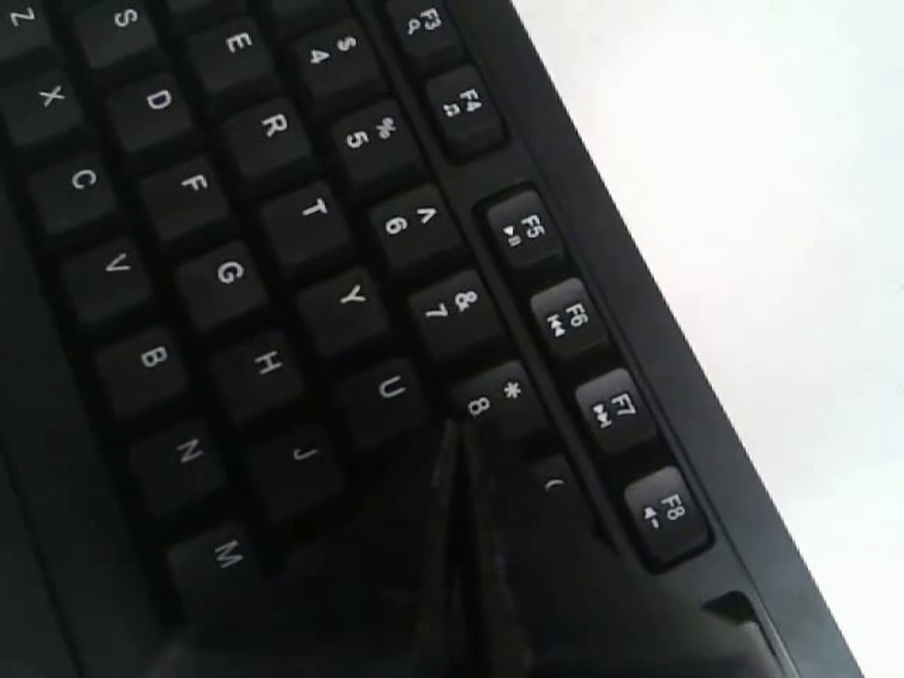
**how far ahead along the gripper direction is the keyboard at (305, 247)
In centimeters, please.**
2.5 centimeters

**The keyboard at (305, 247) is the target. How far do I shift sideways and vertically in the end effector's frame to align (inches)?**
Left 1.1 inches and up 1.5 inches

